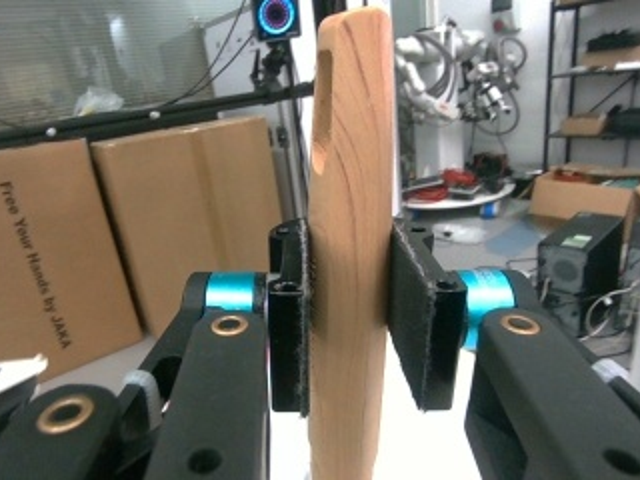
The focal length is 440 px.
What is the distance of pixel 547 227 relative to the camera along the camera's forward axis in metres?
2.55

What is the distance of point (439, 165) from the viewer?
3.00 meters

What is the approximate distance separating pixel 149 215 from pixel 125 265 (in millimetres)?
237

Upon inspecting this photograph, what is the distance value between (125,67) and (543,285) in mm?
2223

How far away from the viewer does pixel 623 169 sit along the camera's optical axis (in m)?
2.69

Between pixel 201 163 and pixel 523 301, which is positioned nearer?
pixel 523 301

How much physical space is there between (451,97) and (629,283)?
1.58 m

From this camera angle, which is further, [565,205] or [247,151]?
[565,205]

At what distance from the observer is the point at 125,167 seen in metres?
1.58

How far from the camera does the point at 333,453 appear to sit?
0.12 metres

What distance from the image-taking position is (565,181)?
2.48 meters

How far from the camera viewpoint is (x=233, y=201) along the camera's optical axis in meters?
1.89

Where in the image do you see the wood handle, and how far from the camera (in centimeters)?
(349, 251), 9.3 centimeters

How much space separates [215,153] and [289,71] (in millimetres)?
634

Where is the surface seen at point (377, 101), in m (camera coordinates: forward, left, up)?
(0.088, -0.011, 0.028)

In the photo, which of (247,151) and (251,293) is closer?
(251,293)

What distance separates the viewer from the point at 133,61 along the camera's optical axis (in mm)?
2251

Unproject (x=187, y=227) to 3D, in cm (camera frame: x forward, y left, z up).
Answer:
(176.2, 54.7, 5.3)
